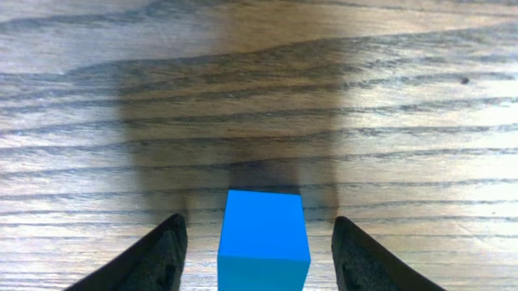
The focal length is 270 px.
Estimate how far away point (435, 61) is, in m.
0.068
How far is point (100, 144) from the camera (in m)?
0.082
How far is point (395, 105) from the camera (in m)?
0.075
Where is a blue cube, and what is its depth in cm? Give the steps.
Position in the image: (263, 255)
Edges: (220, 240), (307, 240)
Size in pixels = 307 - 220 = 87 px
Actual size: about 2.4 cm
Depth = focal length * actual size / size in pixels = 270 * 2.4 / 87 = 7.4 cm
